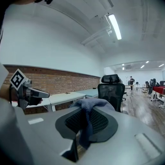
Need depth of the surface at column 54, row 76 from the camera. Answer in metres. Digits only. 1.275
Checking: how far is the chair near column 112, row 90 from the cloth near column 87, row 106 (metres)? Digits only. 0.885
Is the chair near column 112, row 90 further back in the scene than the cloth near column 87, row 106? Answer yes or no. yes
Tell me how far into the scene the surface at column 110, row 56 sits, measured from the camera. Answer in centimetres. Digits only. 255.8
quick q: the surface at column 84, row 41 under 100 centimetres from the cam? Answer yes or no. no
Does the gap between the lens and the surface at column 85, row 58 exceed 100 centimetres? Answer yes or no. yes
